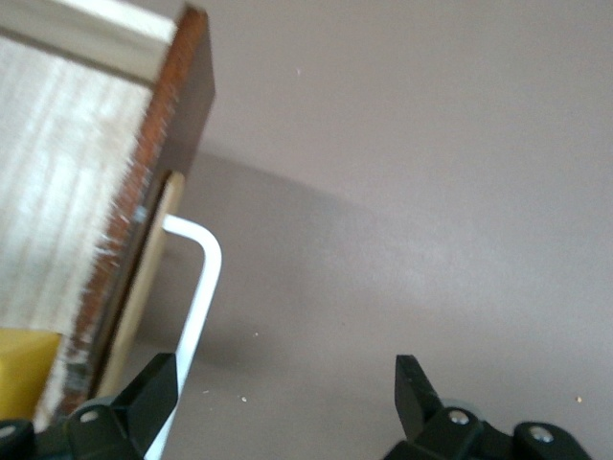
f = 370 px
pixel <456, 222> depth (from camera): 35 cm.
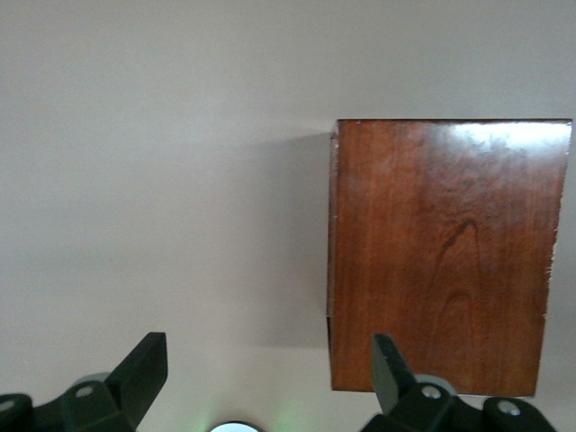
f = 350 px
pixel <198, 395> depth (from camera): 71 cm.
